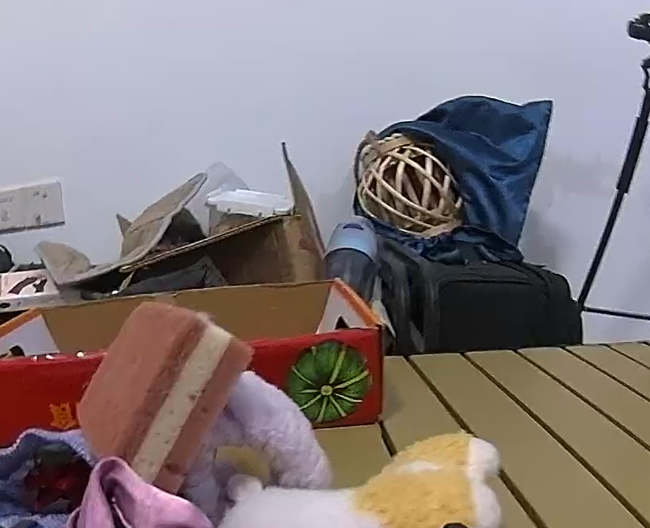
[request] dist the point at column 499, row 37 to the point at column 45, row 221?
A. 125 mm
B. 253 mm
C. 1035 mm
D. 511 mm
[reply] C.
[request] Depth reading at the point at column 97, row 28?
A. 2012 mm
B. 1097 mm
C. 3689 mm
[reply] B.
[request] What's the distance from my viewpoint to the point at column 499, row 37?
A. 1181 mm
B. 1777 mm
C. 2675 mm
D. 4027 mm
[reply] A.
[request] What is the distance between the camera and the point at column 615, row 148?
A. 5303 mm
B. 11013 mm
C. 1230 mm
D. 2554 mm
[reply] C.
